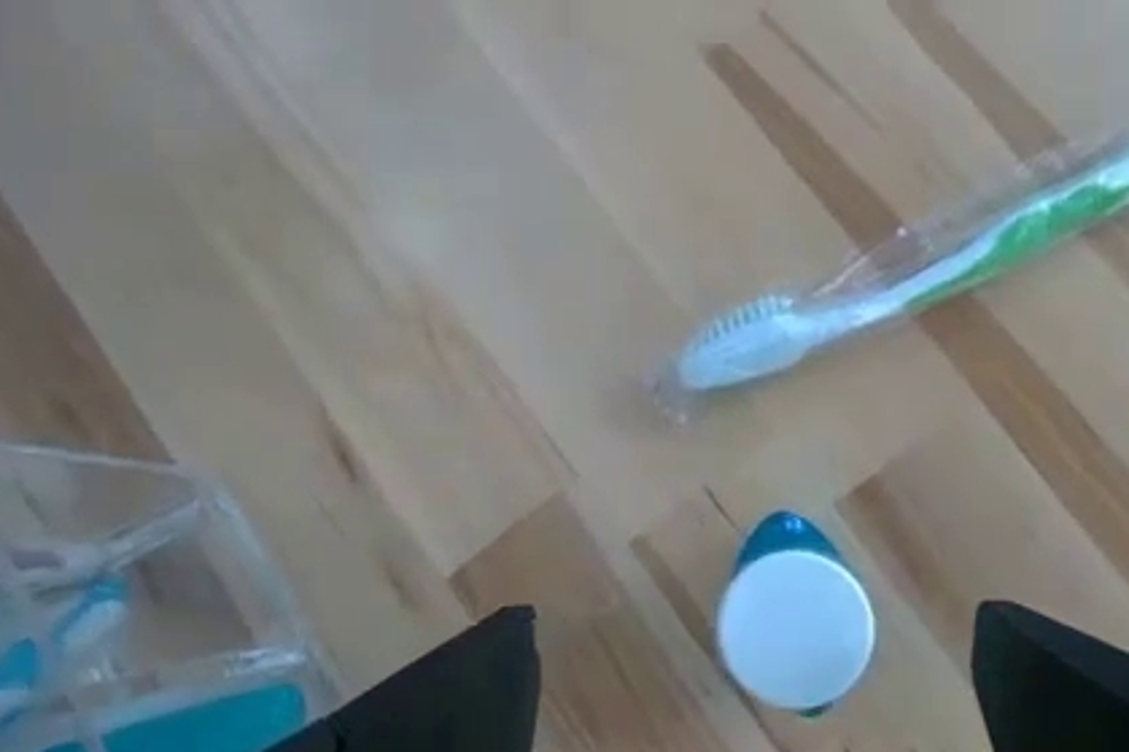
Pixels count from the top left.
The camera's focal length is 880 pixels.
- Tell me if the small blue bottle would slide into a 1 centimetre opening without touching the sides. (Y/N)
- N
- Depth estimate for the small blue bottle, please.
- Relative to the camera, the small blue bottle sits at a depth of 12.4 centimetres.
